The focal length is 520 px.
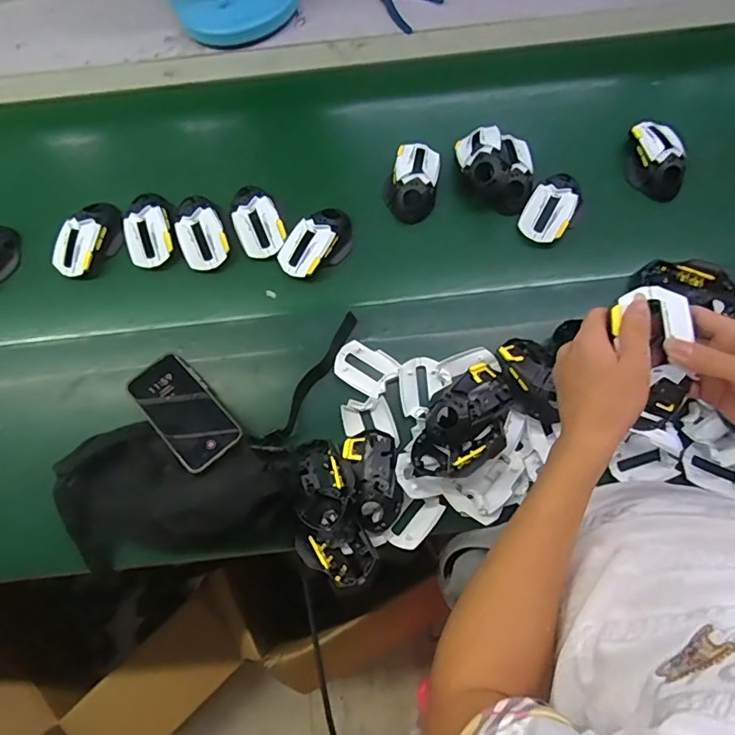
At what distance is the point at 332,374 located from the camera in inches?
25.70

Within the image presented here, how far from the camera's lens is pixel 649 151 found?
71.9cm

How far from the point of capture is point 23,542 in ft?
2.052

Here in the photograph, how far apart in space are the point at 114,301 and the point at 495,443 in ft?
1.769

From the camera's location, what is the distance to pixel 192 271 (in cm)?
70.6

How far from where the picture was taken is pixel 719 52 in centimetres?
82.0

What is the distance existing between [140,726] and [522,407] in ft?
3.480

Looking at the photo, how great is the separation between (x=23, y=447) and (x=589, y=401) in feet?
2.188

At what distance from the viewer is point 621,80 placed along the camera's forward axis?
2.553 ft

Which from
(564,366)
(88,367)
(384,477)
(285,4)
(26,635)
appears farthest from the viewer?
(26,635)

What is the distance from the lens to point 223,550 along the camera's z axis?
1.975 ft

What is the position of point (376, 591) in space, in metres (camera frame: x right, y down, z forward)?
(0.018, 0.433, 0.998)

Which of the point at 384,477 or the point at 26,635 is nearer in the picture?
the point at 384,477

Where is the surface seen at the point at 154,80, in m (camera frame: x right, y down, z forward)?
(-0.328, -0.441, 0.794)

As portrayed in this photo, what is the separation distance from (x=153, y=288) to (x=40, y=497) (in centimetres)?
30.1

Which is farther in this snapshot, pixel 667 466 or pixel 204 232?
pixel 204 232

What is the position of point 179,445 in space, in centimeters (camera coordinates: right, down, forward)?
(-22.4, 9.3, 61.6)

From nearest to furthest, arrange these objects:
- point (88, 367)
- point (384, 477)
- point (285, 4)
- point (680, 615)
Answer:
1. point (680, 615)
2. point (384, 477)
3. point (88, 367)
4. point (285, 4)

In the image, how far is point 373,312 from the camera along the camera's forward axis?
0.686 m

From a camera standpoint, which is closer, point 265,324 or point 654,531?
point 654,531

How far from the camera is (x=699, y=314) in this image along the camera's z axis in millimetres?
419

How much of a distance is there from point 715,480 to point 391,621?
653 mm

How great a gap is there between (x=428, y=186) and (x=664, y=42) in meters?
0.470
